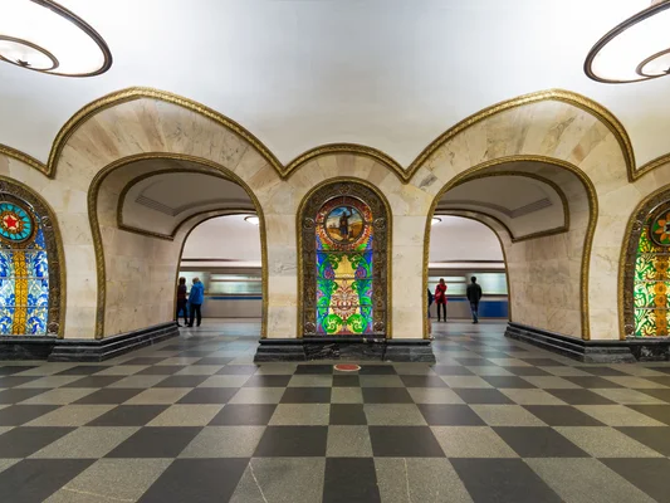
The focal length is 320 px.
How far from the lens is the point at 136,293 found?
5957 millimetres

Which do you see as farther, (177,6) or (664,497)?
(177,6)

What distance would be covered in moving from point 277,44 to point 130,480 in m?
3.83

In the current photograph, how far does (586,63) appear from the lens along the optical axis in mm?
3314

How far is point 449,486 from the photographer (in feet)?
6.11

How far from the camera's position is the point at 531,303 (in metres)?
6.39

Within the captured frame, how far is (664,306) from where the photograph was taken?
4.96 metres

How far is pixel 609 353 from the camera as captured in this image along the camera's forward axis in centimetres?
474

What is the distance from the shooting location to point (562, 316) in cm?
534

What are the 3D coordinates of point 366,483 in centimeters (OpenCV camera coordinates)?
(19, 139, 191)

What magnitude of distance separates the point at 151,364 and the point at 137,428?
2423 mm

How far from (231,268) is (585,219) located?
410 inches

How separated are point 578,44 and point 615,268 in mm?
3447

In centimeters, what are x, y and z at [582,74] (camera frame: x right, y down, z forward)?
(291, -207, 365)

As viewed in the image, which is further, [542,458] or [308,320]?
[308,320]

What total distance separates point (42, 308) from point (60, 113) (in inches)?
118

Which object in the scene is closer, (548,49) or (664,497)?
(664,497)

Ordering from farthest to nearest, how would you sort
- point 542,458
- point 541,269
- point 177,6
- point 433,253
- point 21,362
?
point 433,253 → point 541,269 → point 21,362 → point 177,6 → point 542,458

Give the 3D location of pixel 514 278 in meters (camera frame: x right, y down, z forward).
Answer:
(4.11, 0.62, 7.15)

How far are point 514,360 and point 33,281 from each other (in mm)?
7688

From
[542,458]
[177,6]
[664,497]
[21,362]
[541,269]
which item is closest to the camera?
[664,497]

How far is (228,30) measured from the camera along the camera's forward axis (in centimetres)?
317

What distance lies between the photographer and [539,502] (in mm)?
1714
